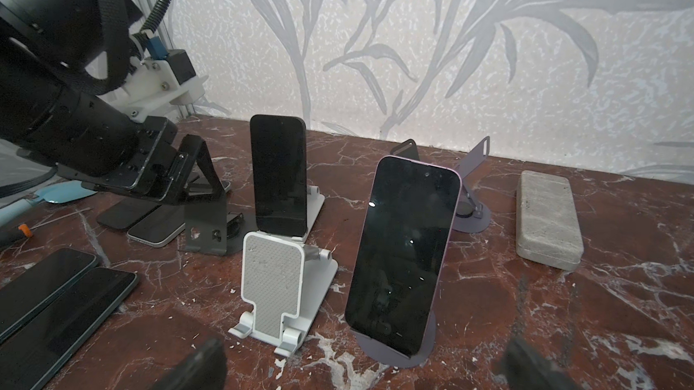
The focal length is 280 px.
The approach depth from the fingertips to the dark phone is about 12.0 centimeters.
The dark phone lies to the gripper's right.
